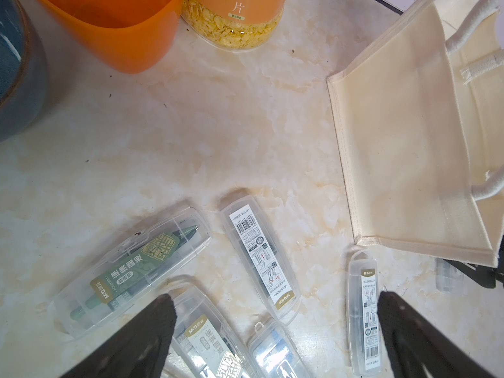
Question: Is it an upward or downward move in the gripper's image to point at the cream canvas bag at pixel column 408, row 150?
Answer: up

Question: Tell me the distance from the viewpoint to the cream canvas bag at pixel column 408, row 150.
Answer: 22.7 cm

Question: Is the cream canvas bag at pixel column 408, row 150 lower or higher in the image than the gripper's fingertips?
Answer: higher

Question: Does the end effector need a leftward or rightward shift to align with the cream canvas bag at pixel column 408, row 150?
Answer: right

